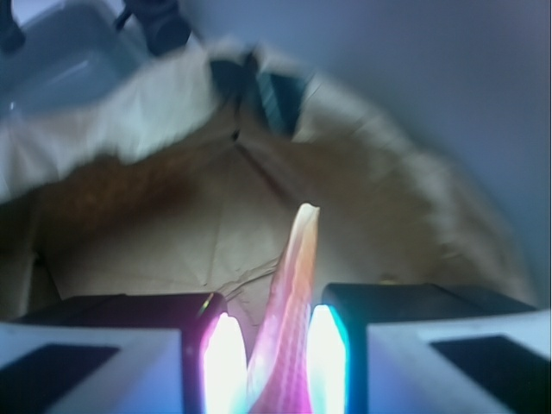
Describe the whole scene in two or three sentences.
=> Two dark gripper jaws reach in from the bottom of the view, with a slender, pointed, pinkish-orange object between them. Behind it is the inside of a brown, paper-like bag with a crumpled, pale rim. A grey tub sits at the upper left, and a plain blue-grey surface fills the upper right.
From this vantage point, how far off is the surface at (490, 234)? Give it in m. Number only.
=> 0.113
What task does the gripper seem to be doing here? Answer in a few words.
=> Picking up or placing a slender, pointed object
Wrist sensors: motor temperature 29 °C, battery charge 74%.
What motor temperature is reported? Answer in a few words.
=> 29 °C
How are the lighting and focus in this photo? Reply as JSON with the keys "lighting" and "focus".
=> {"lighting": "dim overall, with bright pink and cyan glows near the gripper jaws", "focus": "soft, with a blurry background"}
